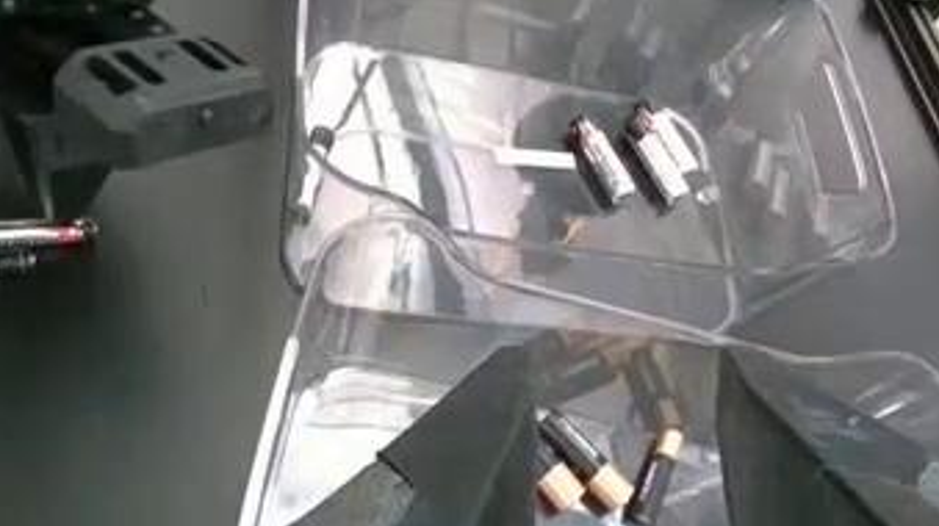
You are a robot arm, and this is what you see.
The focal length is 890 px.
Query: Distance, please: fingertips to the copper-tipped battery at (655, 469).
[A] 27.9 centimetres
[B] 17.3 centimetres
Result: [A]
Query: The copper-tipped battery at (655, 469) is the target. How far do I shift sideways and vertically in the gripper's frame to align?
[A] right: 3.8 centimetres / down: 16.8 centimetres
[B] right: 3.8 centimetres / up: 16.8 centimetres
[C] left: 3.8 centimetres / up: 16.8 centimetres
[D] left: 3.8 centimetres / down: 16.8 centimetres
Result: [A]
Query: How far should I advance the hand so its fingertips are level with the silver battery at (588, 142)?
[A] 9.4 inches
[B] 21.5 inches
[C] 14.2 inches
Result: [C]
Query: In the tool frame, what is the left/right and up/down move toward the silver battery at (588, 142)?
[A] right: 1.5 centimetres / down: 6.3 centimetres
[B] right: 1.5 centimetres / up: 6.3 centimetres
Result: [A]
